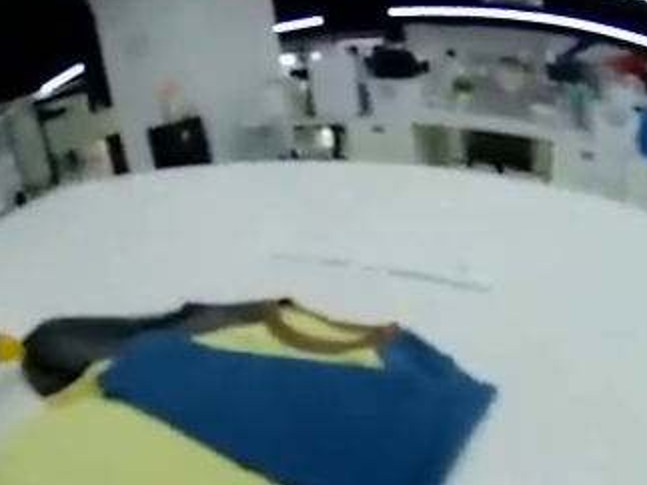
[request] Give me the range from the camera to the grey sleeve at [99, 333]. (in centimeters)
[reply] The depth is 41.3 cm.
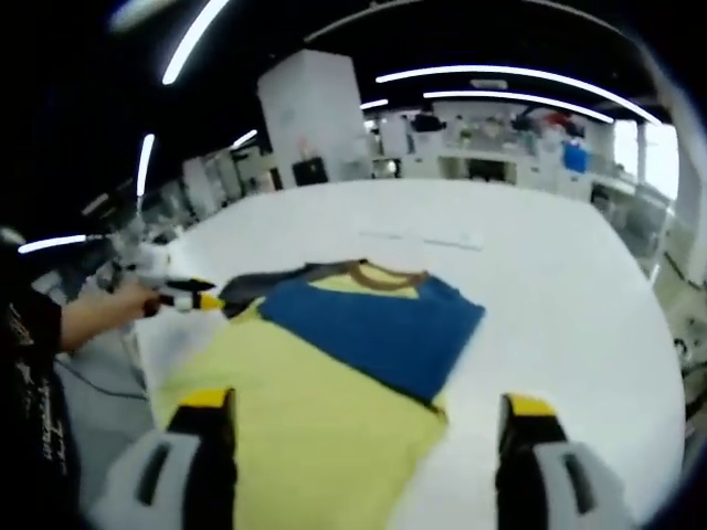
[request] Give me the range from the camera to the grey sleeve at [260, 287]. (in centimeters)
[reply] The depth is 42.0 cm.
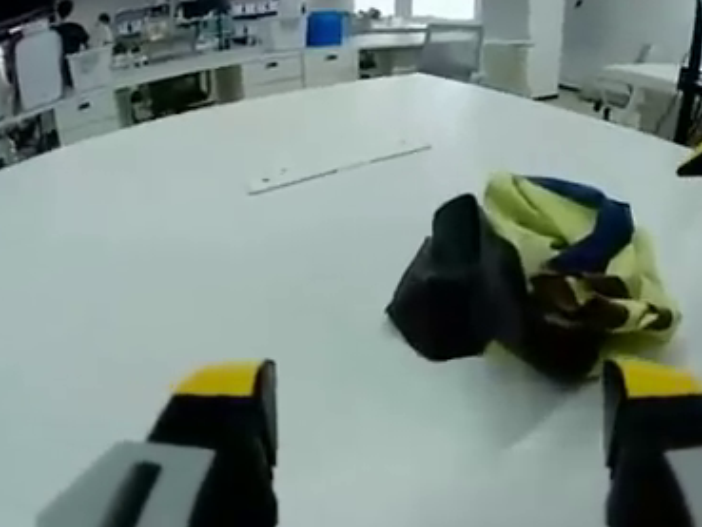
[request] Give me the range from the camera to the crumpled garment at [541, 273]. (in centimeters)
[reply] The depth is 25.1 cm.
